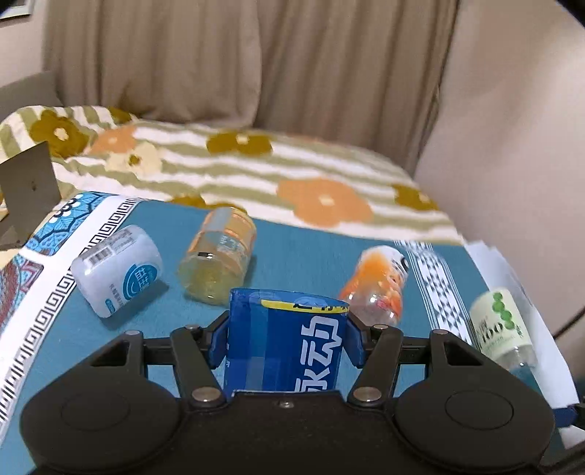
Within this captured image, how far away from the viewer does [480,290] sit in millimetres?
322

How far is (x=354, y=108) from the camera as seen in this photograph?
1.19m

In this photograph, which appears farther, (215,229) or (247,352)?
(215,229)

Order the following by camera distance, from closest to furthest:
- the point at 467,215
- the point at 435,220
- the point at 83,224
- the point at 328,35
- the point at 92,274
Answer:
the point at 92,274 → the point at 83,224 → the point at 435,220 → the point at 467,215 → the point at 328,35

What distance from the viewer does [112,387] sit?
55mm

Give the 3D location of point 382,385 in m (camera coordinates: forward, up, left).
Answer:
(0.064, -0.035, -0.026)

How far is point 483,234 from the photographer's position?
2.543 feet

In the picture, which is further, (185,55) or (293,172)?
(185,55)

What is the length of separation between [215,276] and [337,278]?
5.52 inches

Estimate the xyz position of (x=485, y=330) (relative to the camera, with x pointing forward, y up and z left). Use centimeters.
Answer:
(22.8, -8.3, -21.3)

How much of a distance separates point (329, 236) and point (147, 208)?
253mm

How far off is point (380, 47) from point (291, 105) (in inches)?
21.34

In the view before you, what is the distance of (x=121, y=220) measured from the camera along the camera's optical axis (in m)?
0.31

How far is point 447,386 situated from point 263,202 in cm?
69.9

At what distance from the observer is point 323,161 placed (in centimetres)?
96.1

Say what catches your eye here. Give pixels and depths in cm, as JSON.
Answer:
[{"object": "blue cup", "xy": [285, 340], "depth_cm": 11.4}]

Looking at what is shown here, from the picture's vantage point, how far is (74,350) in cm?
17.4

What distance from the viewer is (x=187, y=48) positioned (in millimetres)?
938
